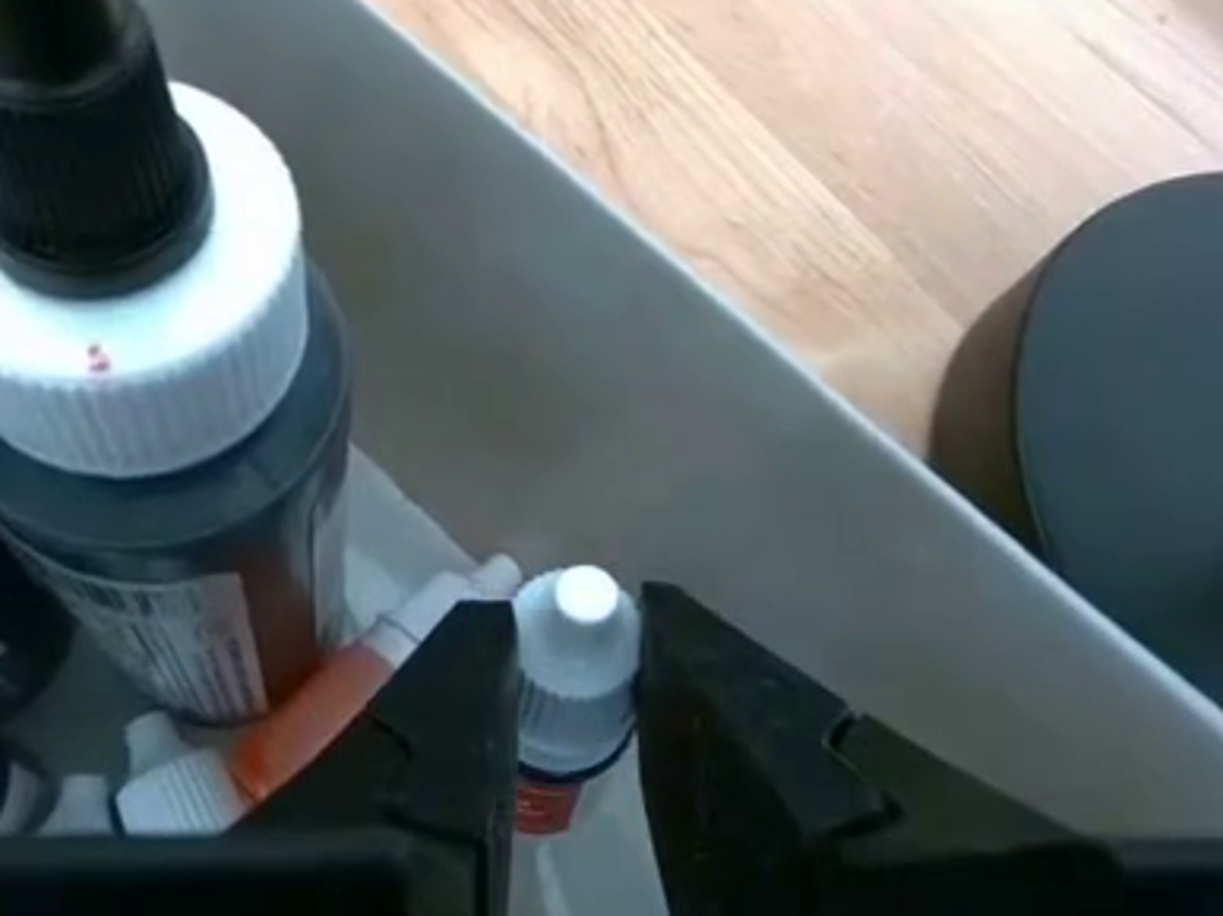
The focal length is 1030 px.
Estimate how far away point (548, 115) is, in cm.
22.0
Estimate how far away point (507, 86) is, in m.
0.221
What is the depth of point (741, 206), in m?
0.215
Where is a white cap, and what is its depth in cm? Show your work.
Position in the image: (576, 608)
Edge pixels: (577, 566), (581, 769)
Span in pixels = sqrt((581 - 577)**2 + (769 - 566)**2) = 203 px
Actual span ~ 2.1 cm
Depth = focal length * actual span / span in pixels = 1030 * 2.1 / 203 = 10.7 cm
